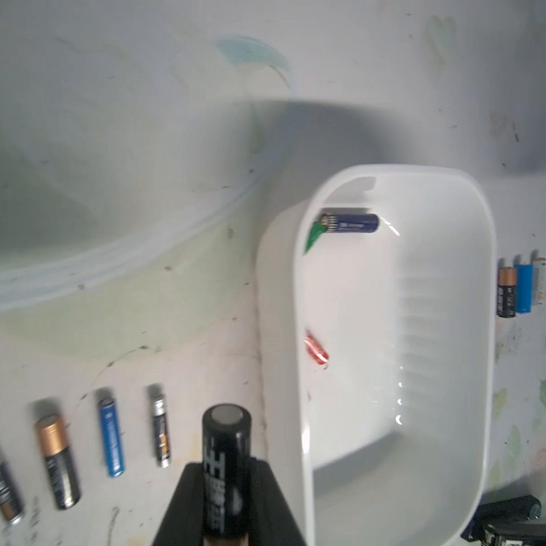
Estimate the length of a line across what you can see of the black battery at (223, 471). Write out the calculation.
Physical size ≈ 1.2 cm
Edge pixels: (203, 471), (249, 471)
Apparent size = 249 - 203 = 46 px
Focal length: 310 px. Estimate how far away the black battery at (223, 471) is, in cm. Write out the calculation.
Distance from the camera = focal length × physical size / apparent size = 310 × 1.2 / 46 = 8.1 cm
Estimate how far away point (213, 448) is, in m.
0.08
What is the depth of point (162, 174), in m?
0.18
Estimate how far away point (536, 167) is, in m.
0.32
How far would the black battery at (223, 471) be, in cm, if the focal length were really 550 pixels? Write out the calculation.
Distance from the camera = focal length × physical size / apparent size = 550 × 1.2 / 46 = 14.3 cm
